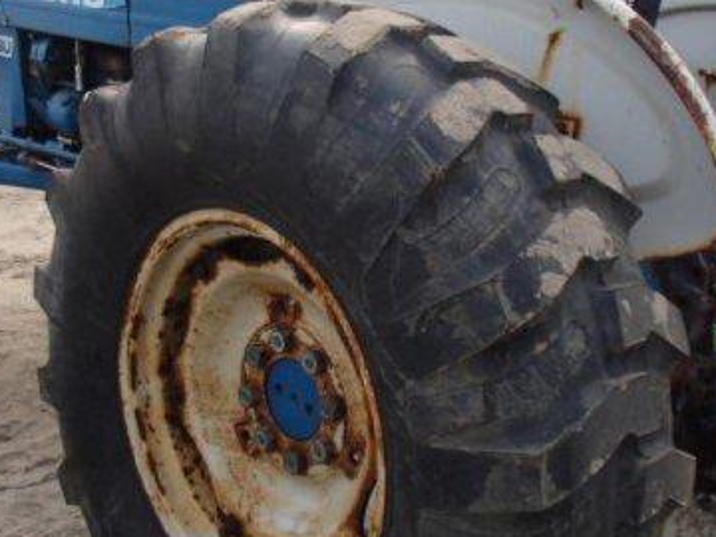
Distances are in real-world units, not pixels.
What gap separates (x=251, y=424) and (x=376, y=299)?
62 centimetres

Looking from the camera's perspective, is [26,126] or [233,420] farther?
[26,126]

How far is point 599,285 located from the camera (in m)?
1.43

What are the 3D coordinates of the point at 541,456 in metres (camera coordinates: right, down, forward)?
(0.24, 0.25, 1.37)

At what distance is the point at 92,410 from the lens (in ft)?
6.87

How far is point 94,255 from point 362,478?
0.66m

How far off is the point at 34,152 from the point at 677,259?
2.66 m

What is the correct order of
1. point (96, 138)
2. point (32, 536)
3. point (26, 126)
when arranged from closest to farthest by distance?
point (96, 138) → point (32, 536) → point (26, 126)

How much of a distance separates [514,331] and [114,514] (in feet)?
3.60

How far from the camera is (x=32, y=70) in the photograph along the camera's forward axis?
4098 millimetres

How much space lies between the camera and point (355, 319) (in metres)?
1.54

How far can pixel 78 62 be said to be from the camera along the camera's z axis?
382 centimetres

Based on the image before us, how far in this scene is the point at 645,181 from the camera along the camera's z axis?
6.01ft

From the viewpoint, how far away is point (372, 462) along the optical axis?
1.77m

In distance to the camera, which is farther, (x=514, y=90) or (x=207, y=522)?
(x=207, y=522)

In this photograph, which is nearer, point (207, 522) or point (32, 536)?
point (207, 522)

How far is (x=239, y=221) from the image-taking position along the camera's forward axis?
1738mm

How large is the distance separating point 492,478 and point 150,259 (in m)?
0.82

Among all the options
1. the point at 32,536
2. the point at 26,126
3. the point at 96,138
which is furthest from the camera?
the point at 26,126

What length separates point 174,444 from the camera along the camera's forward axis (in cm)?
209

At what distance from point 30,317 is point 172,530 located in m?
2.45

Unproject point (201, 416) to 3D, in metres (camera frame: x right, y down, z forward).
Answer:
(-0.31, 0.29, 2.08)

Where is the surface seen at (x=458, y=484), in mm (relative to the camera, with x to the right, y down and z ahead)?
(137, 295, 1437)
